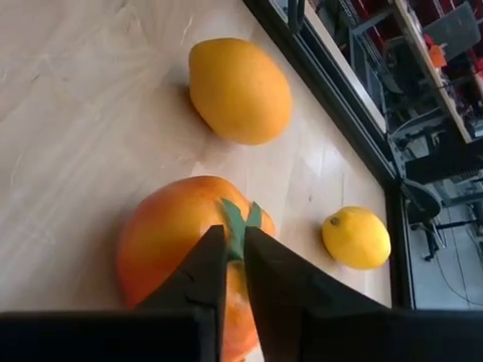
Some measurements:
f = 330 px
the lemon at [355, 232]_width (cm): 5.3
measured distance the lemon at [355, 232] to the orange-red tomato at [176, 214] (cm): 20.3
nearer the camera, the lemon at [355, 232] or the green calyx: green calyx
